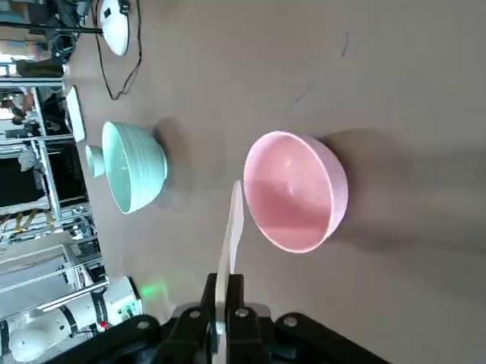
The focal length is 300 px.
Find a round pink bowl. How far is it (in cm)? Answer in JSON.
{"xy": [296, 182], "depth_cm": 32.4}
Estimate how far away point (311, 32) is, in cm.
29.0
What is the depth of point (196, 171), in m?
0.55
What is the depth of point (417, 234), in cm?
24.7
